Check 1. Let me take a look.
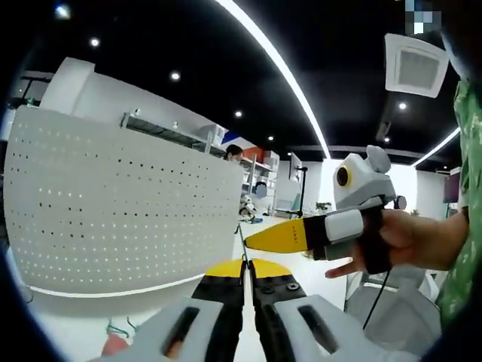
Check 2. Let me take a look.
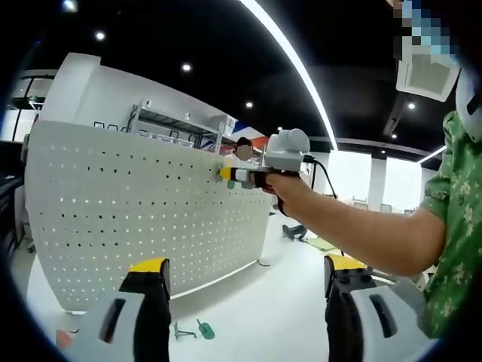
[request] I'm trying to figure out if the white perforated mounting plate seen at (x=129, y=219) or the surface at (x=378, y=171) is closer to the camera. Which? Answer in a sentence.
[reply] The white perforated mounting plate seen at (x=129, y=219) is the nearer one.
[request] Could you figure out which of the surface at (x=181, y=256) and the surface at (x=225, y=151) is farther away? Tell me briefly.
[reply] The surface at (x=225, y=151).
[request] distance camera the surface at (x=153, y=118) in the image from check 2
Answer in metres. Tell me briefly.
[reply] Somewhere near 1.98 m.
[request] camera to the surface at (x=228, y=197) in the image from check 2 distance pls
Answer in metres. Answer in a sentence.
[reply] I'd estimate 0.42 m.
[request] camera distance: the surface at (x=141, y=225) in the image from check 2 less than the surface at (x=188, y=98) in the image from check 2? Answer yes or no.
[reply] Yes.
